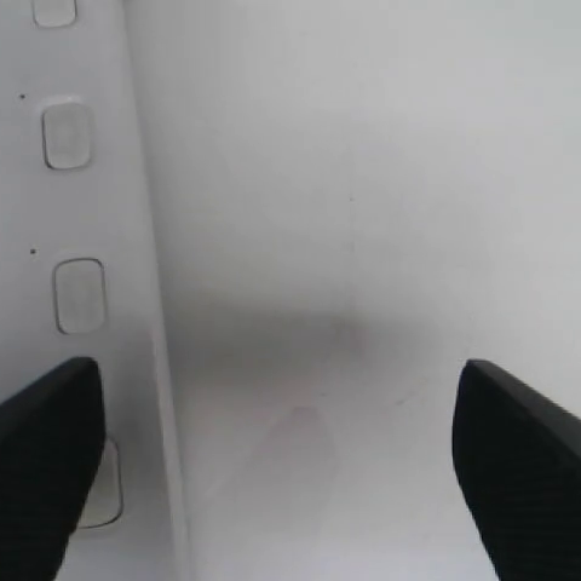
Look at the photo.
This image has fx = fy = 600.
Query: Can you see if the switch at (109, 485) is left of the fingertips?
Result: Yes.
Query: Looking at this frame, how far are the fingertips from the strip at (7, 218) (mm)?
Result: 82 millimeters.
